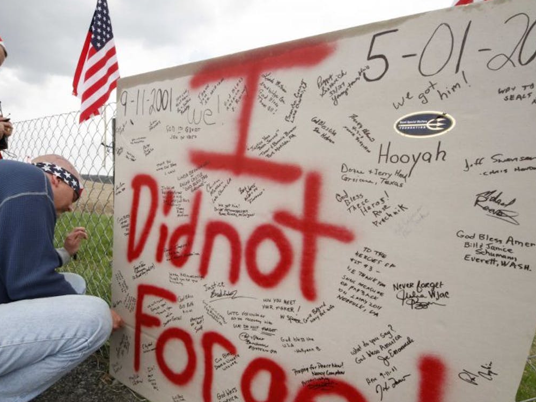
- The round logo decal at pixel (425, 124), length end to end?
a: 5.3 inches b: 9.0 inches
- a: 5.3 inches
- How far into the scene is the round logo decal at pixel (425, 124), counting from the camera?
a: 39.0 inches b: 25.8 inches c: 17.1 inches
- a: 39.0 inches
